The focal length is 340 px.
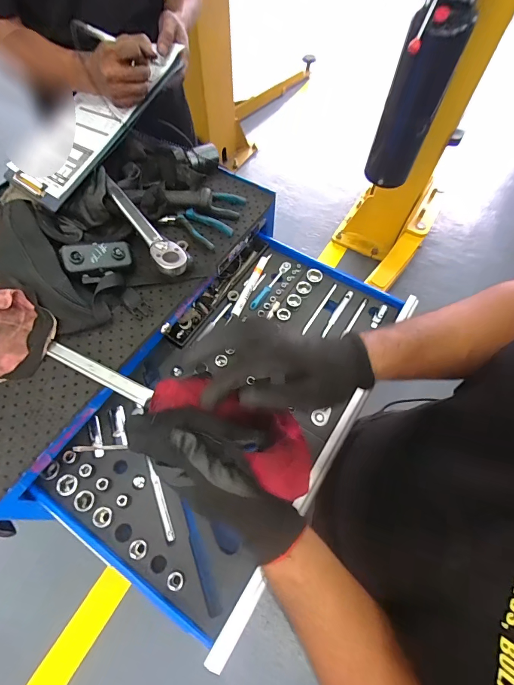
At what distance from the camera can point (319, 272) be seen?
2.155 ft

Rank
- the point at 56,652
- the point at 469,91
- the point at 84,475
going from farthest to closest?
the point at 469,91, the point at 56,652, the point at 84,475

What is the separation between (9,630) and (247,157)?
2531mm

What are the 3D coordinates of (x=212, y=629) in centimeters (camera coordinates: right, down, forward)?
(-5.4, 34.9, 41.1)

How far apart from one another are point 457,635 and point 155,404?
0.925 ft

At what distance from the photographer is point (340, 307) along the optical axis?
63.8 centimetres

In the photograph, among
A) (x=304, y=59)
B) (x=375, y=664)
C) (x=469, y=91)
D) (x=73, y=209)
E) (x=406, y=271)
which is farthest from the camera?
(x=304, y=59)

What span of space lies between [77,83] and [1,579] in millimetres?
1621

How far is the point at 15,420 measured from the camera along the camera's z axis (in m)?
0.455

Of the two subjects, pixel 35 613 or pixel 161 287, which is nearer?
pixel 161 287

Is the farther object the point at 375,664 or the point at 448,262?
the point at 448,262

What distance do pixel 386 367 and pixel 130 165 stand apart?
0.620 metres

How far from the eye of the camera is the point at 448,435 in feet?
0.956

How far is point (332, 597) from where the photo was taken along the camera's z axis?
286mm

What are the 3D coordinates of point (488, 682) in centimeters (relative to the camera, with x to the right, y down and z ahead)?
(12.1, 17.7, 17.8)

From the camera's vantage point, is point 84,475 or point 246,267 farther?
point 246,267

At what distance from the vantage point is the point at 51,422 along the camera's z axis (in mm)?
456

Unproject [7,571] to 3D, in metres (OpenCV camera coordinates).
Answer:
(-0.947, 0.867, 1.269)

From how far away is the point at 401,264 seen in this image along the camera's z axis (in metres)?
1.625

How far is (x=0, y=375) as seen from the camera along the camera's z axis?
1.579 feet

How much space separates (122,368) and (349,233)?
1.662 m

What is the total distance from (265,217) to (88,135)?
0.352 meters

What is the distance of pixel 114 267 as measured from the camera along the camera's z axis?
1.757ft
